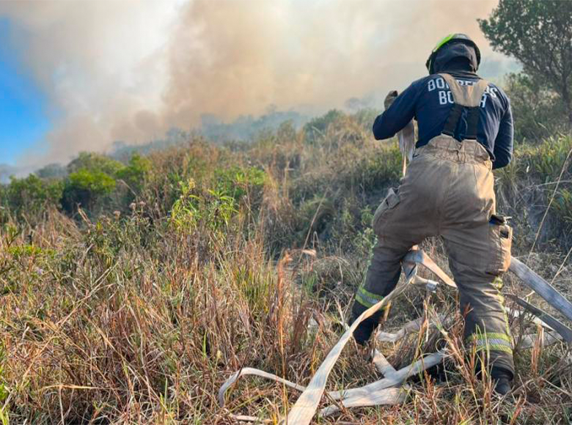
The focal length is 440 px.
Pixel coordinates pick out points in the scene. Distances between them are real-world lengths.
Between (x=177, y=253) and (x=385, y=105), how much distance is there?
1.89 meters

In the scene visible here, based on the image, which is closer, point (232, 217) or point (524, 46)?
point (232, 217)

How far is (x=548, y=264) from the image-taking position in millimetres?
4113

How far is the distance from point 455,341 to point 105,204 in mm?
6921

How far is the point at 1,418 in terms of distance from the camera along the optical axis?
6.05ft

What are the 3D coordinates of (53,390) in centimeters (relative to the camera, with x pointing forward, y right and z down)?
(213, -113, 87)

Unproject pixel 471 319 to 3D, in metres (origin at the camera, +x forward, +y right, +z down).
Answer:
(2.56, 1.09, 0.62)

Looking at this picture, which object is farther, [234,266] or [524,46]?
[524,46]

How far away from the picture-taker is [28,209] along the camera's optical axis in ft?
23.3

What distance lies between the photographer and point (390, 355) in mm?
2742

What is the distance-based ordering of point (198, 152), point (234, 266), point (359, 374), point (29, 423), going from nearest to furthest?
point (29, 423)
point (359, 374)
point (234, 266)
point (198, 152)

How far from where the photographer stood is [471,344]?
2.51 m

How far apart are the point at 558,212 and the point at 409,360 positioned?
9.72ft

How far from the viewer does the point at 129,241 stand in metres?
3.21

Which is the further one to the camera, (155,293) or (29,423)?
(155,293)

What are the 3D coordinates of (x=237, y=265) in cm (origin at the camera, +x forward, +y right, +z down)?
(304, -33, 37)

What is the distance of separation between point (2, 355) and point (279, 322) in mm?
1368

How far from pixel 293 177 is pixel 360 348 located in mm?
5633

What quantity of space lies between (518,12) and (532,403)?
6580mm

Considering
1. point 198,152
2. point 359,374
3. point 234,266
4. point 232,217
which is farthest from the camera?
point 198,152

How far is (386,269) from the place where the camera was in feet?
9.85

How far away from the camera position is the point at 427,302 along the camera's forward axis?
2465 millimetres

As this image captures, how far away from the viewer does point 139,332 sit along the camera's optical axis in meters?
2.20
